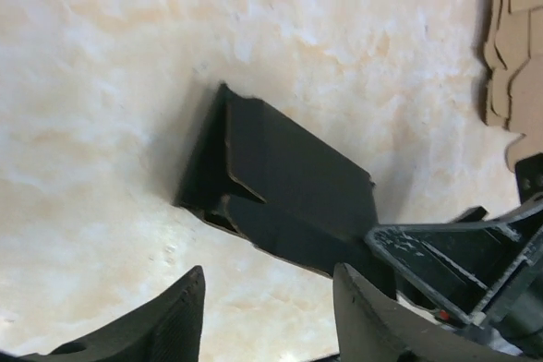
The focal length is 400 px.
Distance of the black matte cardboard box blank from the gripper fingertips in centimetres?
8.5
